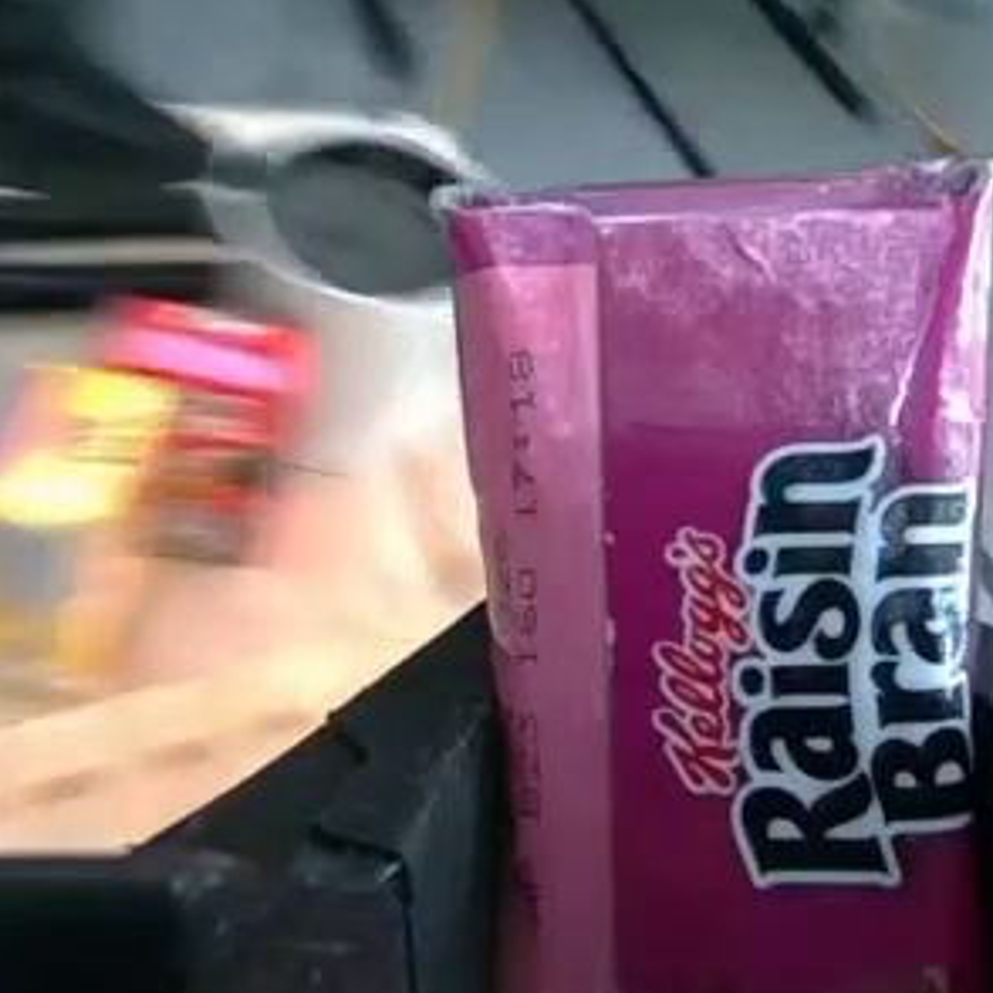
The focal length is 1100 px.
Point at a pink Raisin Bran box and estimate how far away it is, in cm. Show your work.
Position in the image: (721, 332)
Edges: (491, 602), (971, 602)
Size in the image = 971 − 491 = 480 px
Physical size ≈ 3.3 cm
Distance = focal length × physical size ÷ size in the image = 1100 × 3.3 ÷ 480 = 7.6 cm
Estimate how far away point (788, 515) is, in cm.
7.4
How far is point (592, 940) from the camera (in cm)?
7.7
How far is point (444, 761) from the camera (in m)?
0.068
